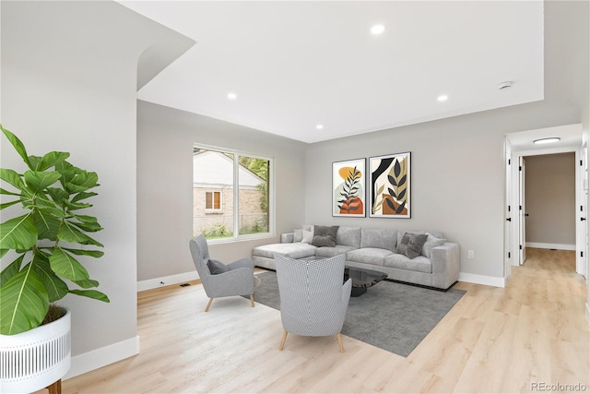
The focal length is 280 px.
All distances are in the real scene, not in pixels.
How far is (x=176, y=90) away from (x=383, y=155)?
399cm

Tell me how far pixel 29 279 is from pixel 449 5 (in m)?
3.22

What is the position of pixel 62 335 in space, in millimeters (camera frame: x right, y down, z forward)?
(-1413, 840, 1708)

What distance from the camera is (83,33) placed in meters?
2.18

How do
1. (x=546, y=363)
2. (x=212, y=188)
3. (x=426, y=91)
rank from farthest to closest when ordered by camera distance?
(x=212, y=188), (x=426, y=91), (x=546, y=363)

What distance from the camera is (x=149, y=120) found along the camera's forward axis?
4336 millimetres

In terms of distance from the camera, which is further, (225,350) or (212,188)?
(212,188)

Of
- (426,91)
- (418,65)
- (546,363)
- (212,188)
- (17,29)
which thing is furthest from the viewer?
(212,188)

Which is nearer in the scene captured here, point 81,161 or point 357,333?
point 81,161

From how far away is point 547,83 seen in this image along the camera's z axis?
3.34 m

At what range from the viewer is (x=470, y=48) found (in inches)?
104

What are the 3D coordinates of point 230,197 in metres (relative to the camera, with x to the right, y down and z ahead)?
(-1.30, 0.02, 5.63)

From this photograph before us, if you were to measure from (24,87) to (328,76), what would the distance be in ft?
8.80

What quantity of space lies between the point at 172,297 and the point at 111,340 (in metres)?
1.66

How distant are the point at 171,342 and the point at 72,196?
157 centimetres

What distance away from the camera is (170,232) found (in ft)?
15.0

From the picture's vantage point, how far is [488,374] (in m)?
2.16

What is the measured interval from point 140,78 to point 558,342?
199 inches

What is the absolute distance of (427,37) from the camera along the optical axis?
2473 millimetres

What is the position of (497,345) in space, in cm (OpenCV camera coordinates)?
(186, 137, 259)

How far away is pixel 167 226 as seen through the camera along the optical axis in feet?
14.9

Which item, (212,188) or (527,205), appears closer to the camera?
(212,188)

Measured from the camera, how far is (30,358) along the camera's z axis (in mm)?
1551
